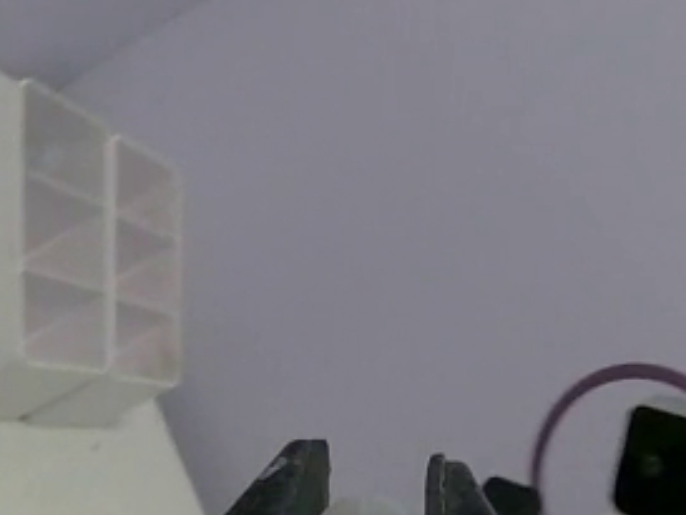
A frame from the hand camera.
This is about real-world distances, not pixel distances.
As the crow flies, the spot at x=337, y=227 to the spot at x=410, y=38 is 17.4 centimeters.
Along the camera's viewing axis, the spot at x=300, y=488 is 12.0 centimeters out.
The distance between the lens and the spot at x=677, y=375 is 75.1 centimeters.
